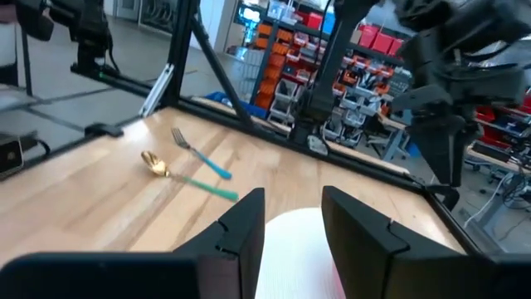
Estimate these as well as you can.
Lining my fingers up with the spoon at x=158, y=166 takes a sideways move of 18.6 cm to the left.
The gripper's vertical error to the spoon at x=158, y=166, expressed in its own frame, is 11.8 cm down.
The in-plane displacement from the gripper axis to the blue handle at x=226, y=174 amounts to 8.7 cm to the left and 16.1 cm down.
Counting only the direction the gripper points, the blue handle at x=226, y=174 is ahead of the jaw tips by 35.5 cm.
